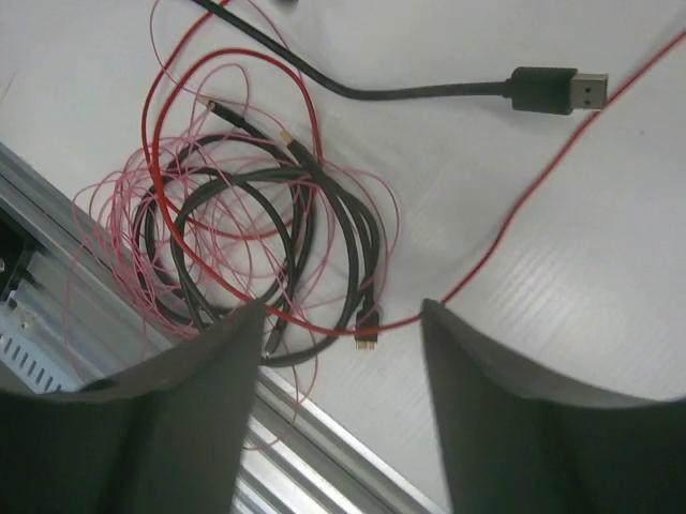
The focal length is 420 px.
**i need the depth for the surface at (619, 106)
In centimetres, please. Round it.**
Around 24 cm.

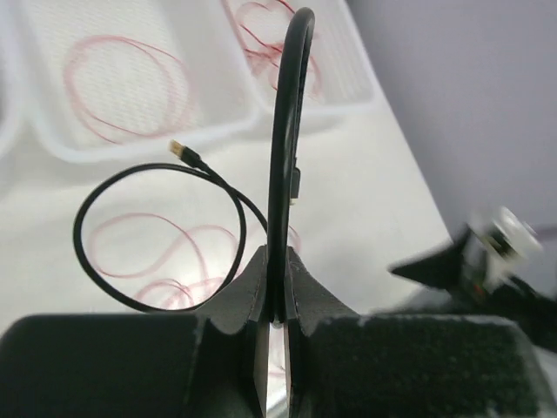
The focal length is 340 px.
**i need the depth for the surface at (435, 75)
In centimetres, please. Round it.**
Around 74 cm.

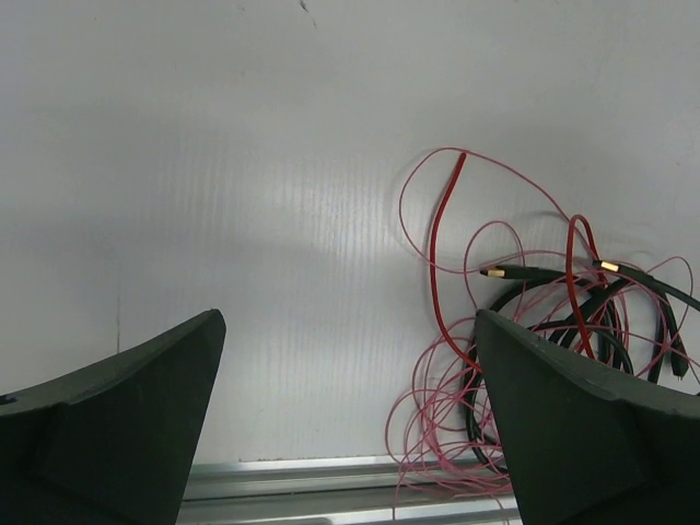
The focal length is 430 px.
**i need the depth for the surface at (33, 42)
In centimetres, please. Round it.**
Around 21 cm.

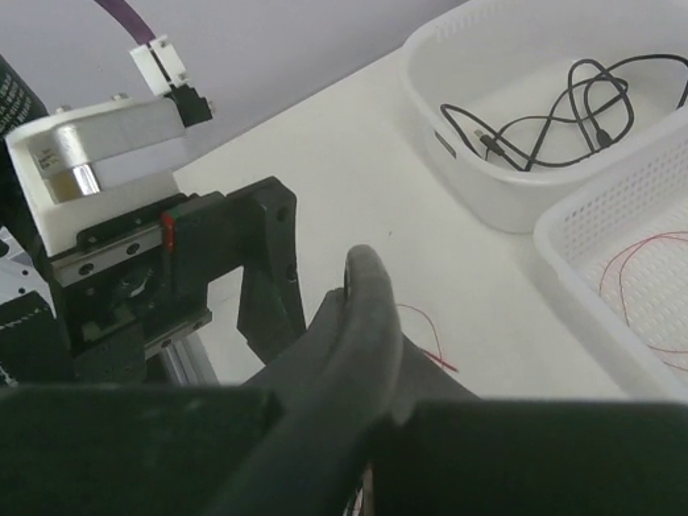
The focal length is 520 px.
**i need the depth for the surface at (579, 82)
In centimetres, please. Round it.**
Around 71 cm.

